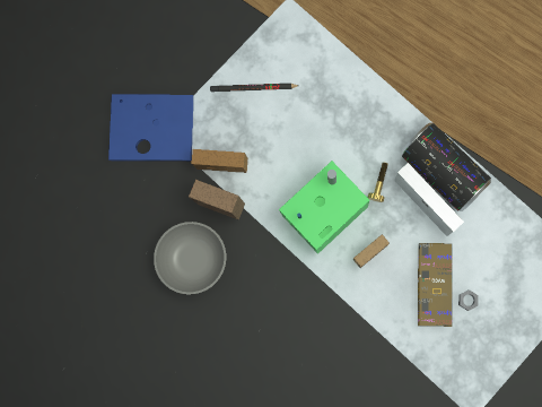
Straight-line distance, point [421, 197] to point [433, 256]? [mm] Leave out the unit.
96
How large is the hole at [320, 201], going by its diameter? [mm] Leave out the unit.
15
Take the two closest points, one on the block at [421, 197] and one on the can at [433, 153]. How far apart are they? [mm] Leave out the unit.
7
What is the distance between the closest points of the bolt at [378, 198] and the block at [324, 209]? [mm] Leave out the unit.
7
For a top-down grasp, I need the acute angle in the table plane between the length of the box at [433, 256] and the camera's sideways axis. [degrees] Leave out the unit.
88
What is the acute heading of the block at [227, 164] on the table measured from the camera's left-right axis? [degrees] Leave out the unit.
5
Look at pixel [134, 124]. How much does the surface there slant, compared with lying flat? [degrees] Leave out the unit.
0
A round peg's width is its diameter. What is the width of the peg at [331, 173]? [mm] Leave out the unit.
12
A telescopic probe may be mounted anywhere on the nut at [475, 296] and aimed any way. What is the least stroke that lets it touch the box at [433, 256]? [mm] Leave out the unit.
11
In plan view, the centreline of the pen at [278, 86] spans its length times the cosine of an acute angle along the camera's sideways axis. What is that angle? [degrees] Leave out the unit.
1
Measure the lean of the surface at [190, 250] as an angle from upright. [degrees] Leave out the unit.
90
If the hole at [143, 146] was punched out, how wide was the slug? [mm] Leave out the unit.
22
